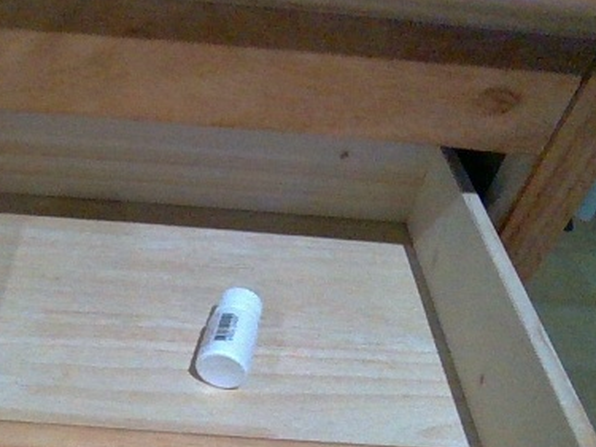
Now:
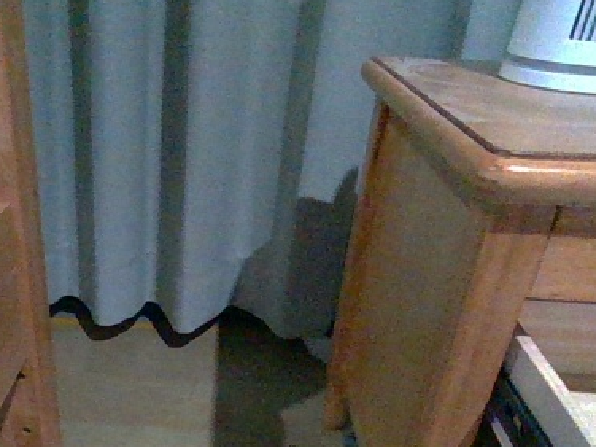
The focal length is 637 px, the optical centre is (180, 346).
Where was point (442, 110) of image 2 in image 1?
out of view
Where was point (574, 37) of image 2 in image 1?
out of view
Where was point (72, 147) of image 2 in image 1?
out of view
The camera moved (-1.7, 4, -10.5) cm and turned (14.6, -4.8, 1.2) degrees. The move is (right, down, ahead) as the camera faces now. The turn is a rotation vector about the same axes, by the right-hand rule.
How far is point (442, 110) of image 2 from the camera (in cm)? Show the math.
Same point in image 1: out of view, so can't triangulate
Estimated depth: about 45.7 cm
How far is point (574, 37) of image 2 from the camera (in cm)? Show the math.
Same point in image 1: out of view, so can't triangulate
Estimated depth: about 52.3 cm
